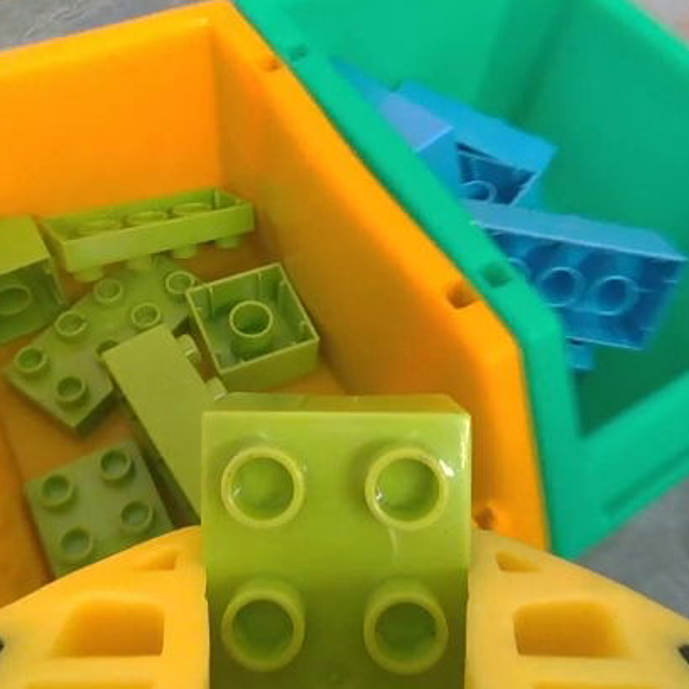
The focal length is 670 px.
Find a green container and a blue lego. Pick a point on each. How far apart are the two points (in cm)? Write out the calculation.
Green container: at (499, 21), depth ≈ 24.5 cm
Blue lego: at (424, 130), depth ≈ 19.0 cm
Gap across the image ≈ 6.7 cm
Depth gap = 24.5 - 19.0 = 5.5 cm
Total distance = √(gap across the image² + depth gap²) = √(6.7² + 5.5²) = 8.7 cm
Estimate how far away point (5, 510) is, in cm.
15.6
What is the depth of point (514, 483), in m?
0.149
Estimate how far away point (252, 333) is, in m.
0.205
